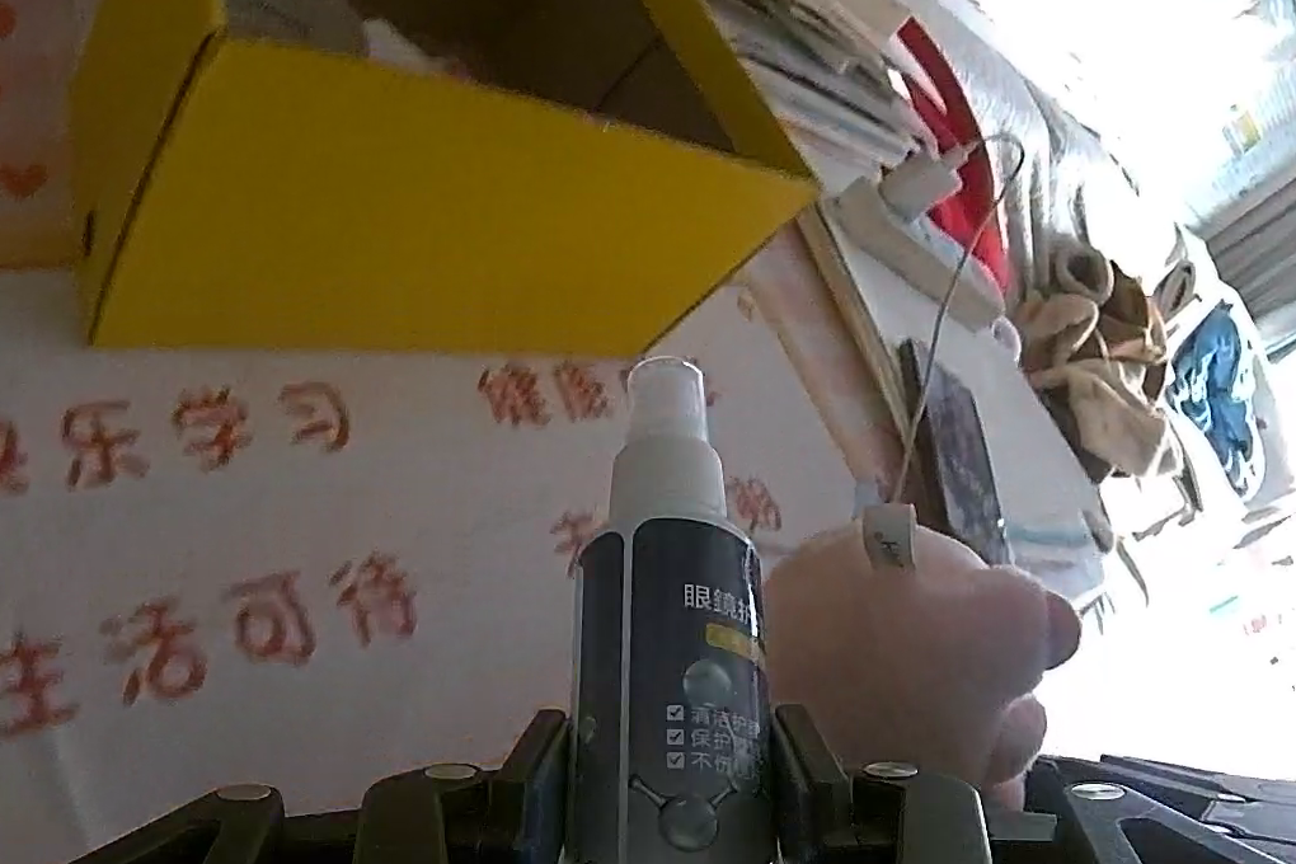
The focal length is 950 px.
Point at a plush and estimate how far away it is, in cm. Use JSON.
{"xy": [919, 658], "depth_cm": 20.0}
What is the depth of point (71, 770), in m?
0.187
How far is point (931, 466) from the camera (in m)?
0.527
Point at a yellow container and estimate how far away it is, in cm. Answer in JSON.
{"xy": [263, 195], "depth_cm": 22.3}
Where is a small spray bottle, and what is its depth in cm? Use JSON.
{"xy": [672, 820], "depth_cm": 12.1}
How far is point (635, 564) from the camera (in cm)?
14.6
